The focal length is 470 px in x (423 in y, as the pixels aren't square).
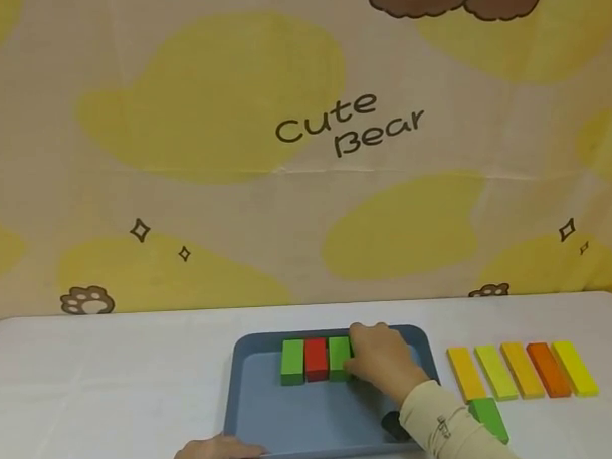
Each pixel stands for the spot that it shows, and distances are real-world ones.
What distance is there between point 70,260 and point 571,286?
796 millimetres

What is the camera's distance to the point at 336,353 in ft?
2.188

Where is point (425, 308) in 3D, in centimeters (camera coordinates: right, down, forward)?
(20.2, 14.8, 78.7)

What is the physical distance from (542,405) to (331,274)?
35.7cm

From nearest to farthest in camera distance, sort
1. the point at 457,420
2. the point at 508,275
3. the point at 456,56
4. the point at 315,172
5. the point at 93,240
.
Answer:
the point at 457,420 → the point at 456,56 → the point at 315,172 → the point at 93,240 → the point at 508,275

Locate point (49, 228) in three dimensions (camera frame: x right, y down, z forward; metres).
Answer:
(-0.331, -0.001, 0.665)

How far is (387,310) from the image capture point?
79.1 centimetres

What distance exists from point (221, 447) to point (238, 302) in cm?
29.0

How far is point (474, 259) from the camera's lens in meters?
0.728

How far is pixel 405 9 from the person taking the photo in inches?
19.44

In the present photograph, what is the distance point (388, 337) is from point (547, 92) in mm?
396

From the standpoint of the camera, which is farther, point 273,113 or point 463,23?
point 273,113

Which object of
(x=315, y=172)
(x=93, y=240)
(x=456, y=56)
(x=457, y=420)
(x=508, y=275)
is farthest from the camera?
(x=508, y=275)

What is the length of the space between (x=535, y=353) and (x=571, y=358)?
51mm

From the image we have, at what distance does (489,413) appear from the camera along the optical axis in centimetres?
57.8

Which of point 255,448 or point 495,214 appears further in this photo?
point 495,214

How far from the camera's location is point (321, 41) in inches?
20.29

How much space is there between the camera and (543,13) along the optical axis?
493 millimetres

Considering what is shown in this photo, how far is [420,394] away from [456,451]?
0.221 ft

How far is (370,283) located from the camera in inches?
29.65

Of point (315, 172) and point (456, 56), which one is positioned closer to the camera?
point (456, 56)

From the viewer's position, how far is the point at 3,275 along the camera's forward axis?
70.6 cm

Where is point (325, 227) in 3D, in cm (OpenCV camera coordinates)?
(2.9, -0.2, 68.0)
